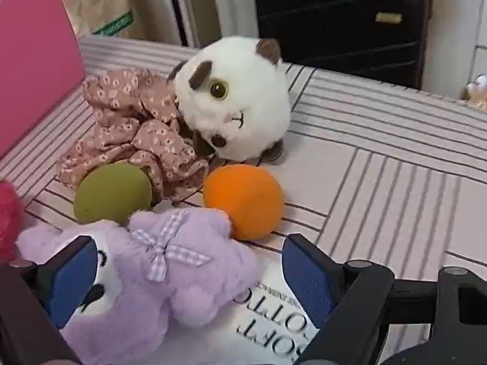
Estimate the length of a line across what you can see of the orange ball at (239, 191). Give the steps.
Physical span: about 4.4 cm
Edges: (218, 168), (273, 228)
Span in the image = sqrt((273 - 218)^2 + (228 - 168)^2) = 81 px
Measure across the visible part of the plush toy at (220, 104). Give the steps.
Physical span: about 6.6 cm
Edges: (181, 114), (287, 89)
Span in the image = sqrt((287 - 181)^2 + (114 - 89)^2) = 109 px
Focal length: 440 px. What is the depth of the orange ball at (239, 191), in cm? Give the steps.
Depth = focal length * physical span / span in the image = 440 * 4.4 / 81 = 23.9 cm
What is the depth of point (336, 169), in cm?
26.5
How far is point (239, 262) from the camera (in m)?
0.19
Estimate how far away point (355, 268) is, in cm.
9.3
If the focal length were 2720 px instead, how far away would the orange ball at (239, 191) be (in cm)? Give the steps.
Depth = focal length * physical span / span in the image = 2720 * 4.4 / 81 = 147.8 cm
